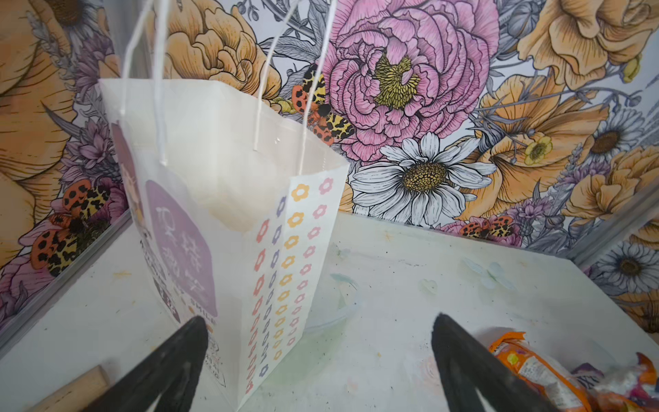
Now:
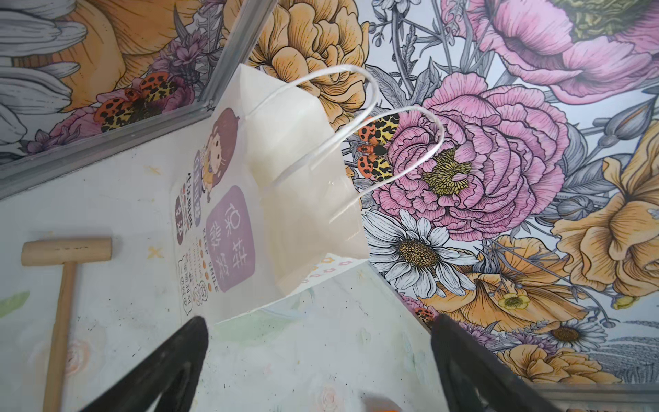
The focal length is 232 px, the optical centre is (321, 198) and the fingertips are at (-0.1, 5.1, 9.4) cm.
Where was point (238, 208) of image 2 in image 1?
[164, 205]
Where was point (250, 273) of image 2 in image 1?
[209, 257]
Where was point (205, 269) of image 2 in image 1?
[195, 312]
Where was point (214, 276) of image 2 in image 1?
[202, 309]
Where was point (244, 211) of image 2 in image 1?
[170, 201]
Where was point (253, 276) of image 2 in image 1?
[213, 254]
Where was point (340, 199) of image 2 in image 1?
[293, 142]
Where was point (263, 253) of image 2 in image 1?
[206, 223]
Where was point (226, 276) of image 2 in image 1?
[204, 293]
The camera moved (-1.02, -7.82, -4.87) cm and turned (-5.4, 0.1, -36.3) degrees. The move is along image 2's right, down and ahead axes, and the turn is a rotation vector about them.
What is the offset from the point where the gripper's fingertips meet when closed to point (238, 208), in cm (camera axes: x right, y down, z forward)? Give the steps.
Match in image 1: (164, 205)
Lens distortion: small
Without the rotation = (164, 205) rotated by (5.4, -0.1, 36.3) degrees = (194, 88)
Shift in y = 88 - 208 = -120 px
Pixels from centre = 88 - 198 = -110 px
Depth = (focal length × move down - pixels from centre × move ahead) / shift = (232 × (-7.82) - (-110) × (-4.87)) / (-120) = (-1814.24 - 535.7) / (-120) = -2349.94 / (-120) = 19.6 cm
Right of the camera = (x - centre x) × depth / focal length = (238 - 321) × 19.6 / 232 = -7.0 cm
Down from the camera = (y - centre y) × depth / focal length = (208 - 198) × 19.6 / 232 = 0.8 cm
Offset = (right, down, depth) - fingertips = (-7.0, 0.8, 19.6) - (-0.1, 5.1, 9.4) = (-6.9, -4.3, 10.2) cm
Would closing now pinch that exact spot? no
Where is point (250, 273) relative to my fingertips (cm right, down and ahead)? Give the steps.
Match in image 1: (209, 257)
Lens distortion: small
Without the rotation = (209, 257) rotated by (5.4, -0.1, 36.3) degrees = (203, 159)
Shift in y = 159 - 273 = -114 px
Pixels from centre = 159 - 198 = -39 px
Depth = (focal length × move down - pixels from centre × move ahead) / shift = (232 × (-7.82) - (-39) × (-4.87)) / (-114) = (-1814.24 - 189.93) / (-114) = -2004.17 / (-114) = 17.6 cm
Right of the camera ≈ -5.4 cm
Down from the camera ≈ 5.3 cm
Offset = (right, down, depth) - fingertips = (-5.4, 5.3, 17.6) - (-0.1, 5.1, 9.4) = (-5.3, 0.2, 8.2) cm
Would closing now pinch that exact spot? no
